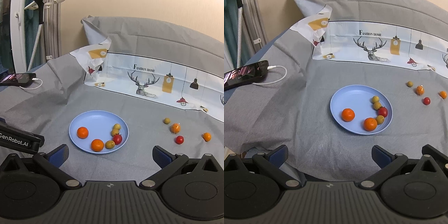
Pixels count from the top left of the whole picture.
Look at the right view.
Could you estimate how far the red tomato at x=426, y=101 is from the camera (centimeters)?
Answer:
42 centimeters
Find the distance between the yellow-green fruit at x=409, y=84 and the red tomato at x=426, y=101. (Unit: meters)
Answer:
0.11 meters
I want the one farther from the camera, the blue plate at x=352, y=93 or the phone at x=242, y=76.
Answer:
the blue plate
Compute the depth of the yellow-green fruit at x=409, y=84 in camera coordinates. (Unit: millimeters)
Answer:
480 millimeters
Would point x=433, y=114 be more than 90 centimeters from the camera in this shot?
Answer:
no
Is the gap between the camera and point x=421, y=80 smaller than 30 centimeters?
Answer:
no
